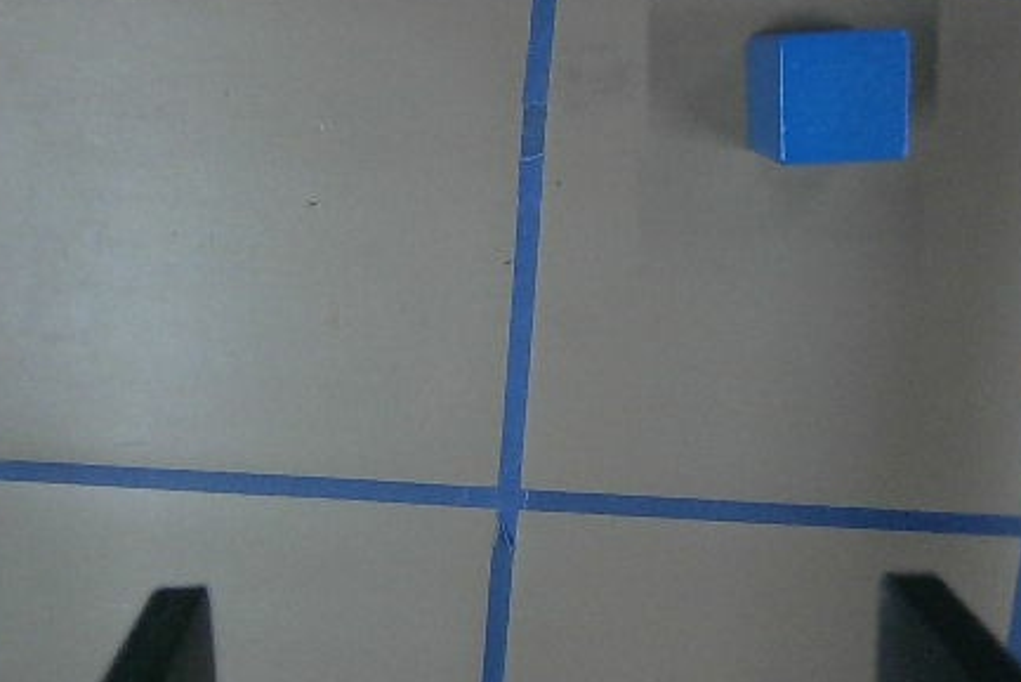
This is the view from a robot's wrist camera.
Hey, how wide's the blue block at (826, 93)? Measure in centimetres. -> 6.1 centimetres.
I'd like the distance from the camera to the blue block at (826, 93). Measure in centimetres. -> 40.8 centimetres.
